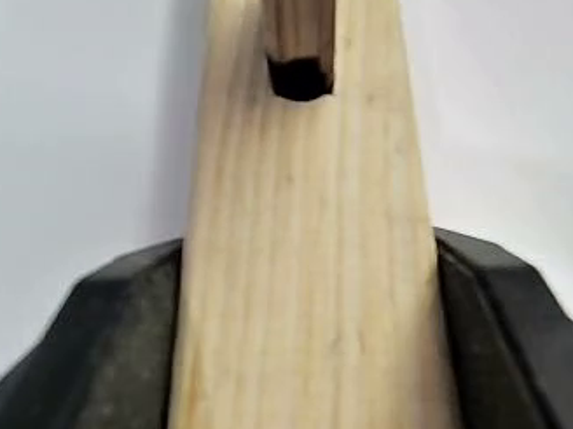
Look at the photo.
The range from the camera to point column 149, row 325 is 70mm.
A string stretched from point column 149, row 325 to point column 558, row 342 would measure 50mm.
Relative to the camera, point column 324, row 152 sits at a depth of 90mm.
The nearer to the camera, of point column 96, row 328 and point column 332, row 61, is point column 96, row 328.
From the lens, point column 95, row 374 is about 58mm away.
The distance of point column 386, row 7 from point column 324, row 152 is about 39mm.
